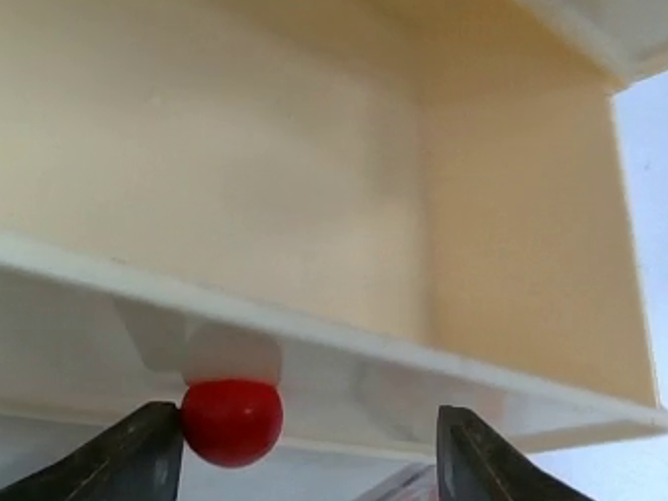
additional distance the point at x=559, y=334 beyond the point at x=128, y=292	12.3 centimeters
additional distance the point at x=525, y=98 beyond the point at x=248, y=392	10.9 centimeters
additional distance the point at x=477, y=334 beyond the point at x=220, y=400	10.3 centimeters
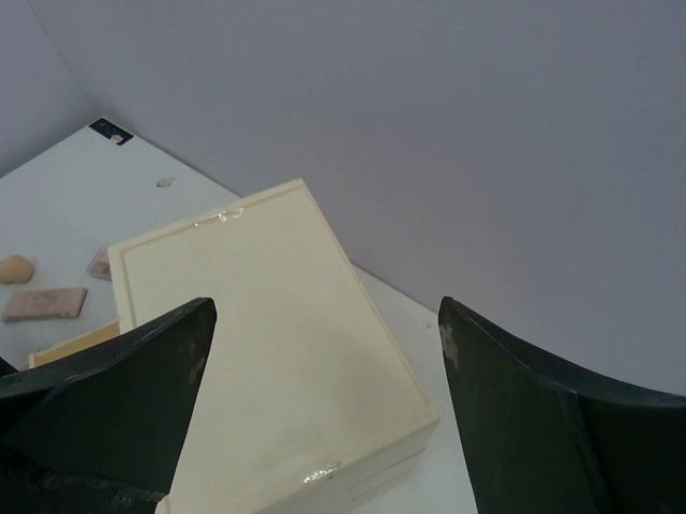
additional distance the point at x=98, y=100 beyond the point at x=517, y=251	42.0 centimeters
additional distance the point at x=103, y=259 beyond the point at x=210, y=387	36.2 centimeters
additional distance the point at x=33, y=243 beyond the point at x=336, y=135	21.7 centimeters
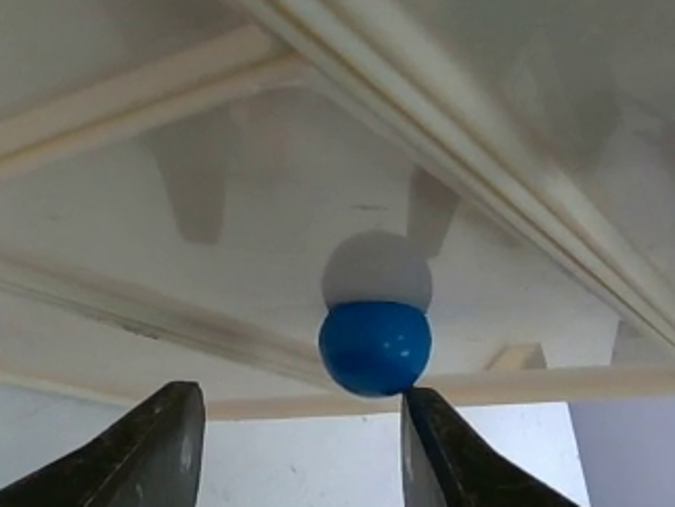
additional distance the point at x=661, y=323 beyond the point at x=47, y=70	5.9 centimeters
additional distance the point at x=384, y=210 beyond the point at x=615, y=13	3.7 centimeters
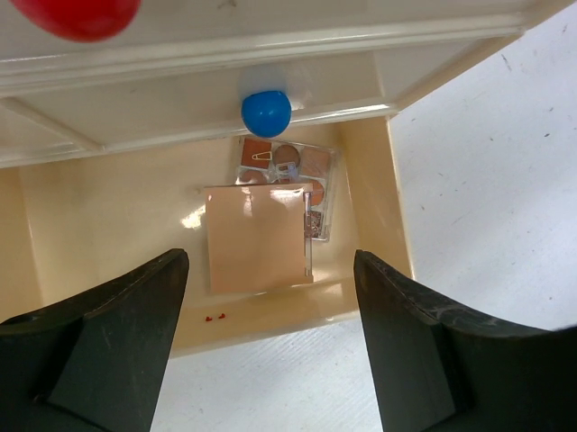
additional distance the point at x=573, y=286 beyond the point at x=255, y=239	7.3 centimeters
